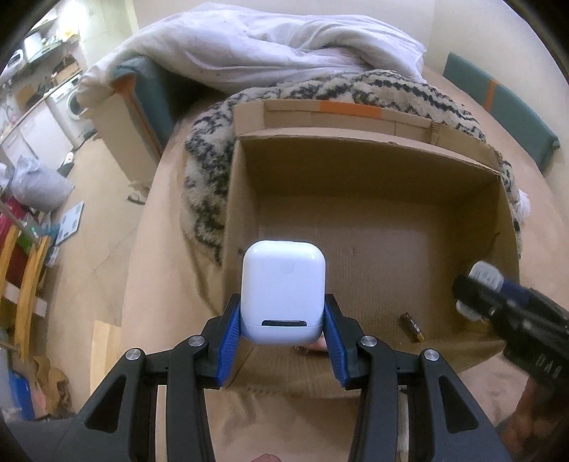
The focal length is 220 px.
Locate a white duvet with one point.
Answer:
(249, 46)

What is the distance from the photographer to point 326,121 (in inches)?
11.63

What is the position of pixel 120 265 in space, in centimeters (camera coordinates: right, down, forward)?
(-73.3, 10.6, 78.9)

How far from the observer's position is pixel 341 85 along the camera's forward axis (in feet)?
1.02

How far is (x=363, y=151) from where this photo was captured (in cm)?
16.3

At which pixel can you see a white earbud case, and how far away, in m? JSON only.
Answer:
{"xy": [283, 290], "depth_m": 0.103}

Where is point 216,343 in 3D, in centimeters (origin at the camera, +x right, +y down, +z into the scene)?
(-2.6, 4.0, 7.7)

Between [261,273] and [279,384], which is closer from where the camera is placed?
[261,273]

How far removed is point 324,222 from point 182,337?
208 mm

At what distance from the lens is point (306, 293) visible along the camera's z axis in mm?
103

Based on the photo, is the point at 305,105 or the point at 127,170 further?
the point at 127,170

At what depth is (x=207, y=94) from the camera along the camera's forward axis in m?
0.50

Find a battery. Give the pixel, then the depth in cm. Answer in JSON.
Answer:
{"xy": [413, 326], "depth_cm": 20.5}

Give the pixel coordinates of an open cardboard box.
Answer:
(245,171)

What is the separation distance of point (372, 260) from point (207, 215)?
19.1 centimetres

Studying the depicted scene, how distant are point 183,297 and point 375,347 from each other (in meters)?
0.23

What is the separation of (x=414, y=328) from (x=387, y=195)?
0.522ft

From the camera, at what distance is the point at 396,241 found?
237mm

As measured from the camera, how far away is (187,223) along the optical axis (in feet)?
0.84

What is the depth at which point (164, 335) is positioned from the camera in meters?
0.21
